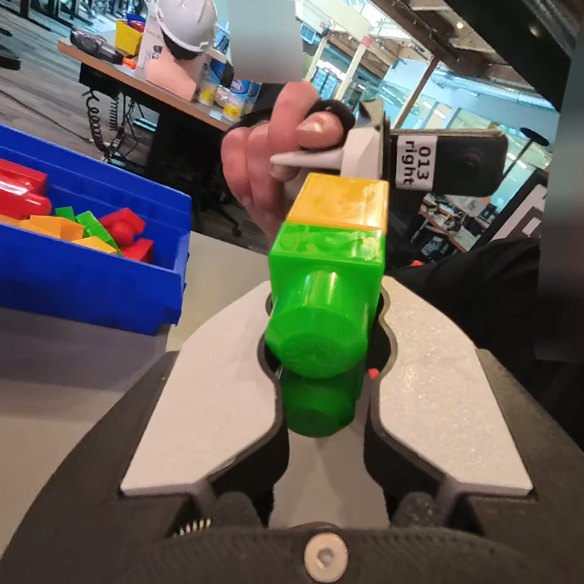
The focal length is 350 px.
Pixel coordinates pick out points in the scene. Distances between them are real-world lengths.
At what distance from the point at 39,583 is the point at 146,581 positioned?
17 millimetres

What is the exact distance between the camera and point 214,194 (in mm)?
2738

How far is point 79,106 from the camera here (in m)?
3.337

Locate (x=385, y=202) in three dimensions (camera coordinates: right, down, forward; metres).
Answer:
(0.033, -0.029, 0.117)

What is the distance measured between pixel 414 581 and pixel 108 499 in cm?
5.0

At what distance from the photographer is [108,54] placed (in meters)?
1.422

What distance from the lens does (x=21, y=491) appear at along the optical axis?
0.262m

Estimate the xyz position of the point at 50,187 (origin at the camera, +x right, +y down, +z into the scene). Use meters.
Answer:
(-0.305, -0.132, 0.505)

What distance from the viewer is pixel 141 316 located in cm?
40.7

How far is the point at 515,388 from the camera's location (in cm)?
7.4

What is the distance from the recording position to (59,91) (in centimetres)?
339.5

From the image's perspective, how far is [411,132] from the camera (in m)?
0.261

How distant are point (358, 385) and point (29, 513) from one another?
3.08 inches

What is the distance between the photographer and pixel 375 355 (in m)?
0.103

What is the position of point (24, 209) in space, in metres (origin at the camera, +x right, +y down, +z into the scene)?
(-0.300, -0.091, 0.451)

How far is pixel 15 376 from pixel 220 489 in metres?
0.349
